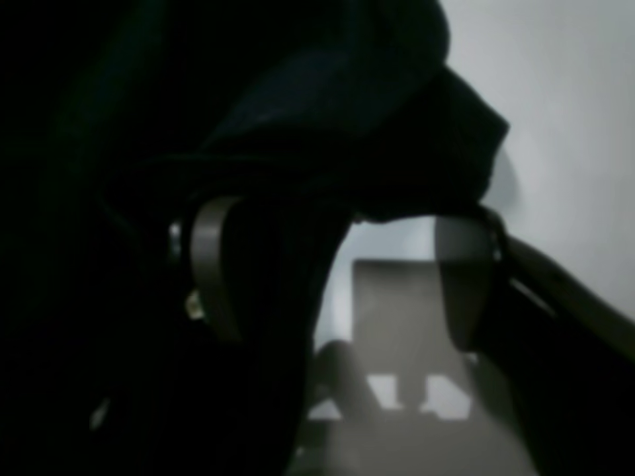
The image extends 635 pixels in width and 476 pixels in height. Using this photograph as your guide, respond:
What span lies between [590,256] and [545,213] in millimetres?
21

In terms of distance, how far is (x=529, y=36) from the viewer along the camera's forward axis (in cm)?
9.6

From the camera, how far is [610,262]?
10.6 cm

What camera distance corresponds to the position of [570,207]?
0.338 ft

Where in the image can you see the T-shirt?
(290, 112)

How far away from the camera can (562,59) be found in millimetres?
96

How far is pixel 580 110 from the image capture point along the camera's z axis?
0.099 m

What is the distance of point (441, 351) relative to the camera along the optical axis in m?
0.111

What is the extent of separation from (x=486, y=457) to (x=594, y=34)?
13.4cm

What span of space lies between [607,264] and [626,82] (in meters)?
0.054

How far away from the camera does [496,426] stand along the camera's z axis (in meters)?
0.115

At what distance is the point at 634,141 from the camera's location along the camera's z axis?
0.328 feet

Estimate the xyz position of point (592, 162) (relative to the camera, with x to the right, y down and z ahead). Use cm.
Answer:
(8.1, -2.2, 10.1)

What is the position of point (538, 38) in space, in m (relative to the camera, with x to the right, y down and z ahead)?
(0.061, -0.055, 0.096)

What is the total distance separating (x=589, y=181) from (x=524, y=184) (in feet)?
0.067
